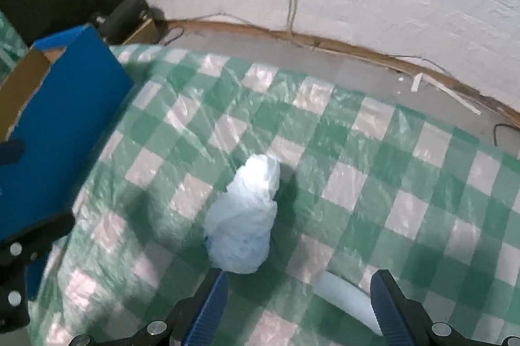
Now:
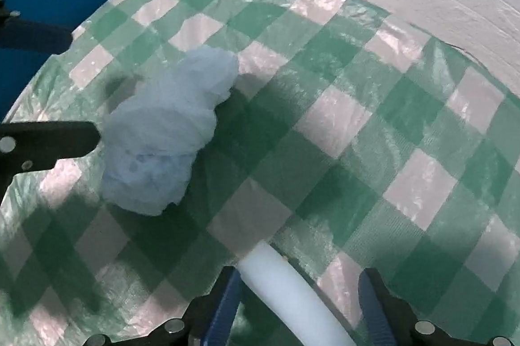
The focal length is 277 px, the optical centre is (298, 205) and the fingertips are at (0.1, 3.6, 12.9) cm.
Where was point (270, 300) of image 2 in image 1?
[337, 302]
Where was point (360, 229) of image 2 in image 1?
[376, 249]
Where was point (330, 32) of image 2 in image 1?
[327, 120]
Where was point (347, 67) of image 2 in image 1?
[344, 145]
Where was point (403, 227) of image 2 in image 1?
[400, 241]
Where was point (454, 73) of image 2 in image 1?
[415, 130]
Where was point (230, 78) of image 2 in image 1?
[278, 176]
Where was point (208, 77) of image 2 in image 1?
[267, 181]
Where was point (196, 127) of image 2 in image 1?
[271, 215]
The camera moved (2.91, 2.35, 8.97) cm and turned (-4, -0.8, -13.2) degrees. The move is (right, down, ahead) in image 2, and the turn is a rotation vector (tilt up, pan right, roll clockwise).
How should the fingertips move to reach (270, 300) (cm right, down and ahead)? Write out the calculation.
Match in image 1: (337, 302)
Lens distortion: small
Corrected for the turn = (337, 302) rotated by (4, 0.8, 13.2) degrees = (319, 288)
Parallax in x = 319 - 270 = 49 px
Pixels from centre = 319 - 298 = 21 px
Depth = (focal length × move right - pixels from centre × move ahead) / parallax = (277 × 2.91 - 21 × 8.97) / 49 = (806.07 - 188.37) / 49 = 617.7 / 49 = 12.6 cm
Right of the camera ≈ -1.3 cm
Down from the camera ≈ 4.5 cm
From the fingertips = (right, down, depth) - fingertips = (-1.3, 4.5, 12.6) - (0.1, 3.6, 12.9) = (-1.4, 0.9, -0.3) cm
Would the fingertips close on that exact spot? yes
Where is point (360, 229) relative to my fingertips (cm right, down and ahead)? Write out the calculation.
Match in image 1: (376, 249)
Lens distortion: too large to triangulate
Estimated depth ≈ 13.6 cm
Right of the camera = (x - centre x) × depth / focal length = (360 - 298) × 13.6 / 277 = 3.0 cm
Down from the camera = (y - centre y) × depth / focal length = (229 - 205) × 13.6 / 277 = 1.2 cm
From the fingertips = (right, down, depth) - fingertips = (3.0, 1.2, 13.6) - (0.1, 3.6, 12.9) = (2.9, -2.4, 0.7) cm
Would the fingertips close on that exact spot? no
